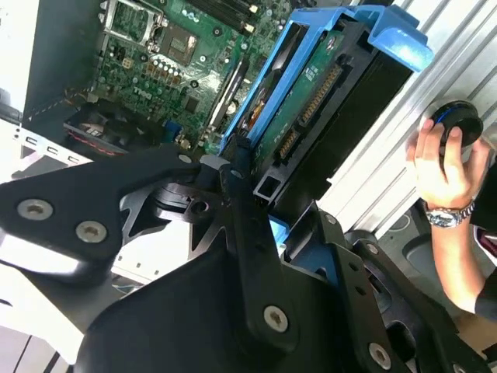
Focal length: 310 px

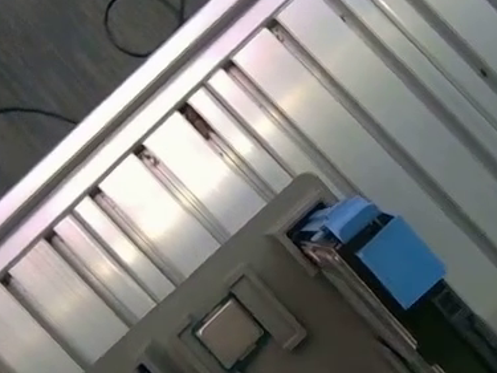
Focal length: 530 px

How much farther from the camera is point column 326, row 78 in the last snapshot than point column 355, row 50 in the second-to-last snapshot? 24.9 centimetres
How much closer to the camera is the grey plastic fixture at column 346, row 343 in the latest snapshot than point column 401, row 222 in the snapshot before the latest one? 118.3 centimetres
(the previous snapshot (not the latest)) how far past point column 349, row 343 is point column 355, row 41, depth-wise 3.3 centimetres
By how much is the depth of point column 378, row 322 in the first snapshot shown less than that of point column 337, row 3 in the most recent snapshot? 28.0 centimetres
